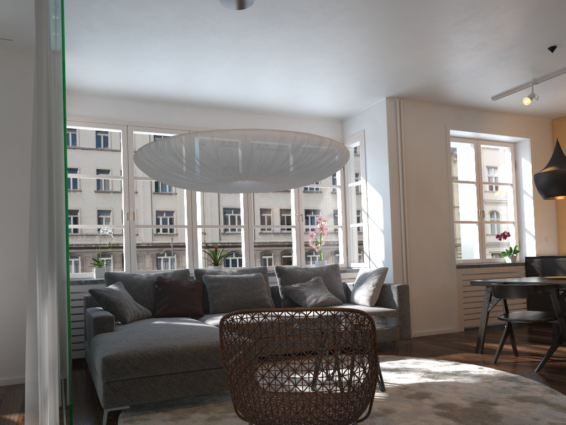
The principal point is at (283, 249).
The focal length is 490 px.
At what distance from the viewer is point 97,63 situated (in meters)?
4.48

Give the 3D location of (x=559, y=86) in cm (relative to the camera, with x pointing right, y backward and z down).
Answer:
(311, -551, -183)

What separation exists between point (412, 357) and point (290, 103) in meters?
3.20

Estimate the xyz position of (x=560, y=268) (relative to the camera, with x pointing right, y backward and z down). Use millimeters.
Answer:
(3422, -6034, 239)

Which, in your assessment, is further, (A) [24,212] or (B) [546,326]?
(B) [546,326]

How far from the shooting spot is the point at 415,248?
5.75 metres

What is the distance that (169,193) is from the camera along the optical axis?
58.5 m

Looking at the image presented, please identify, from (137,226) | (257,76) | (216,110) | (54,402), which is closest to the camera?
(54,402)

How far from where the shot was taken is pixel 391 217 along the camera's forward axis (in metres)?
5.63

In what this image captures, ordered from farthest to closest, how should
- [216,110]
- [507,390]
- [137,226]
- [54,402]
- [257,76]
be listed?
1. [216,110]
2. [137,226]
3. [257,76]
4. [507,390]
5. [54,402]

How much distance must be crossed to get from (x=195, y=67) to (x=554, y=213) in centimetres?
524

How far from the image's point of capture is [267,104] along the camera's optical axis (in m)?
5.77

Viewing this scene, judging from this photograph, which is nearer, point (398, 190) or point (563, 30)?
point (563, 30)

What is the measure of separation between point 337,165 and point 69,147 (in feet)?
201

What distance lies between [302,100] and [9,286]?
11.8 ft

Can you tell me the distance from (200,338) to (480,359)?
8.42 feet

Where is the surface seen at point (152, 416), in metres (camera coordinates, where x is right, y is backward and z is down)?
(-0.78, -2.94, 1.01)

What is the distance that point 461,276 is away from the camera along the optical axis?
6.03 meters

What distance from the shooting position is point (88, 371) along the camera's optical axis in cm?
437

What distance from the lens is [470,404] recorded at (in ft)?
9.68

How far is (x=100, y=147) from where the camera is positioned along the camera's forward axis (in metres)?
58.2

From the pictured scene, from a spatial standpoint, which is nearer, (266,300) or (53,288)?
(53,288)

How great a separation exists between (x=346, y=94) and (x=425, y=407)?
374 cm
